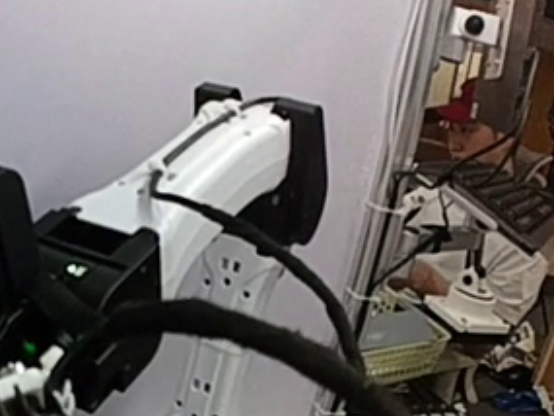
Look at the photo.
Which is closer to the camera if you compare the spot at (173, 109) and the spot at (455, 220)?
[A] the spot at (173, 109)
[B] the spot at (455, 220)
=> [A] the spot at (173, 109)
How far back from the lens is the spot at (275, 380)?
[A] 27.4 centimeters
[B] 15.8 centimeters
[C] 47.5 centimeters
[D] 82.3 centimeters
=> [D] 82.3 centimeters
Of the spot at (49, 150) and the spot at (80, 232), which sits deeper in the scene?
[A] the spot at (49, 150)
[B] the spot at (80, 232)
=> [A] the spot at (49, 150)
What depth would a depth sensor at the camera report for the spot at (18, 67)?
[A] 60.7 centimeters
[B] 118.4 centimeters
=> [A] 60.7 centimeters
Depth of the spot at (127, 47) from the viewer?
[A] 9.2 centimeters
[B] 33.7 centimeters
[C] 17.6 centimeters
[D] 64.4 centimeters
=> [D] 64.4 centimeters
